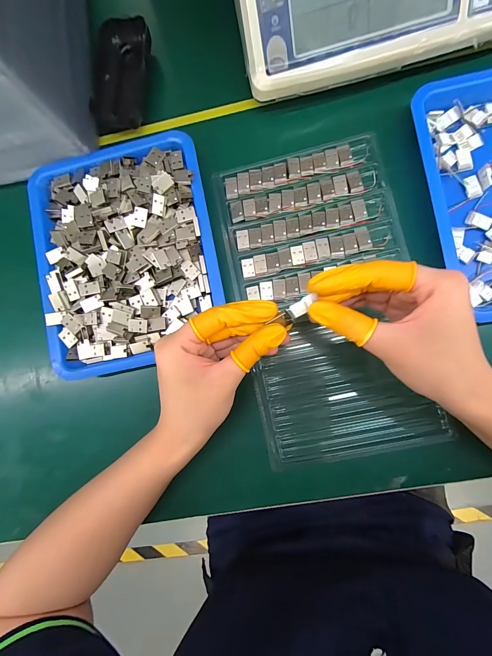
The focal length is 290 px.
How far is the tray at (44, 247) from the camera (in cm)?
28.2
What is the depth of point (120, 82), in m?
0.294
